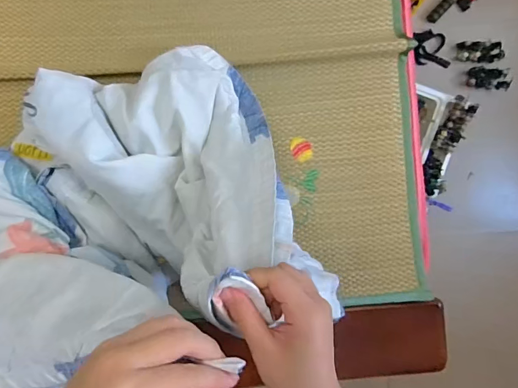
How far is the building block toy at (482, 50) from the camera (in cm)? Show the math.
Edges: (455, 52), (505, 52)
Physical span ≈ 13.8 cm
Span in the image = 505 − 455 = 50 px
Focal length ≈ 390 px
Distance from the camera = focal length × physical span / span in the image = 390 × 13.8 / 50 = 107.6 cm
